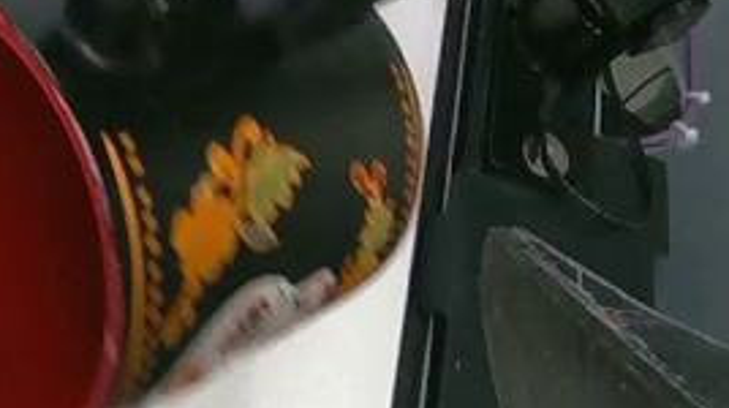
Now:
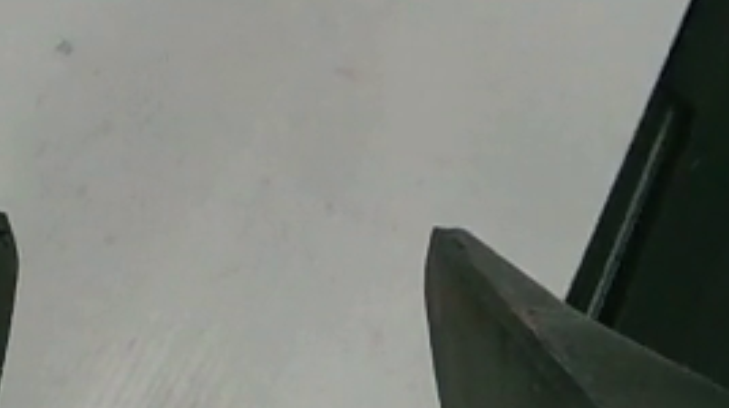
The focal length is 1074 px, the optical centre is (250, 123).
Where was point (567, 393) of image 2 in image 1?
on the gripper
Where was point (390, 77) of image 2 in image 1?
hidden
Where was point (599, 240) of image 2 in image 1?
out of view
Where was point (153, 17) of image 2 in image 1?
out of view
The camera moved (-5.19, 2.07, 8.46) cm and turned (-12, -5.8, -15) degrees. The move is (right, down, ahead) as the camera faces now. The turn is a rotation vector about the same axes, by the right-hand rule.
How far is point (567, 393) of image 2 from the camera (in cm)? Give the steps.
Same point in image 1: it moves with the camera, so can't triangulate
Estimated depth ≈ 8.7 cm
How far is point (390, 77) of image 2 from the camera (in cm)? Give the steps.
Same point in image 1: hidden, so can't triangulate
Estimated depth ≈ 41.7 cm
